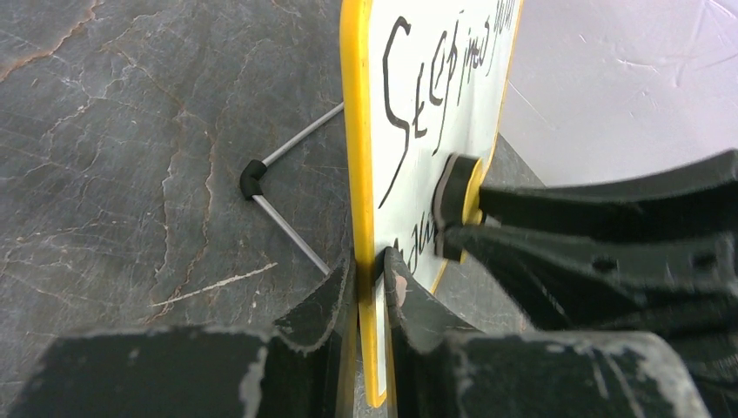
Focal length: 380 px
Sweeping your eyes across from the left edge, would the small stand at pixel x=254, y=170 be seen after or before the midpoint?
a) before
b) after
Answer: a) before
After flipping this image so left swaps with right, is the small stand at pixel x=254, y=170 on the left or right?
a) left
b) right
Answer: b) right
